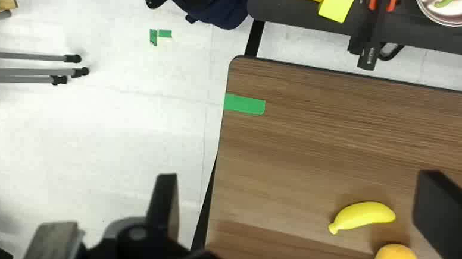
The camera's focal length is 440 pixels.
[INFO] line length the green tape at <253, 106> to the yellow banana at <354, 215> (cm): 23
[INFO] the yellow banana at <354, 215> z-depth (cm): 67
